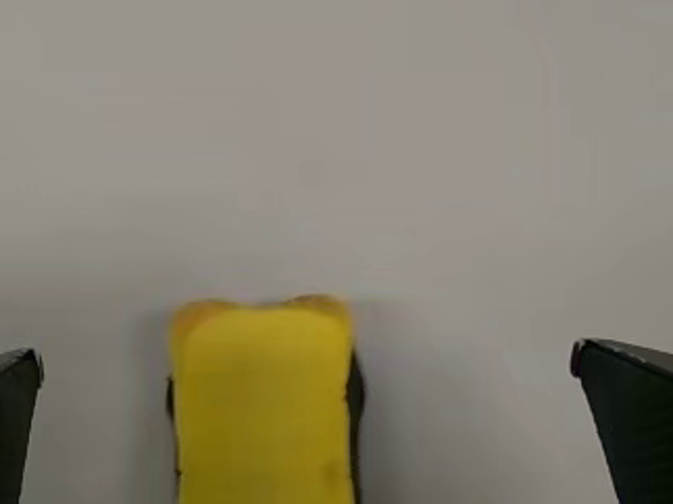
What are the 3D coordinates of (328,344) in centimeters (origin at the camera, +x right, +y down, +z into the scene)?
(-0.2, 1.7, 15.4)

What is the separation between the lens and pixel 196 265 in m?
0.18

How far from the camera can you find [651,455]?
3.57 inches

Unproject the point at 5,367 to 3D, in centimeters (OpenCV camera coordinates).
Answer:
(-3.7, 1.3, 8.6)

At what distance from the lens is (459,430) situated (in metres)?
0.16

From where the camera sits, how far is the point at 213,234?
187 mm

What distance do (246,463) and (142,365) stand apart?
3.7 centimetres

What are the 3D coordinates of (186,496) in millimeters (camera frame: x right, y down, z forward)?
(-26, 42, 137)

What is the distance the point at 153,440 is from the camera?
15.6 centimetres

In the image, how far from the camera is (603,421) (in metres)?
0.10

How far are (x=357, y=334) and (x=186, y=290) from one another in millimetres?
38

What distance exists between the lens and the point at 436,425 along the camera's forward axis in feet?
0.53

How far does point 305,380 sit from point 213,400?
1.7 cm

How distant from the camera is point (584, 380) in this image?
4.23 inches

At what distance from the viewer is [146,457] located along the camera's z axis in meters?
0.15

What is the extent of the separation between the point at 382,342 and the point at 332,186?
0.143 feet
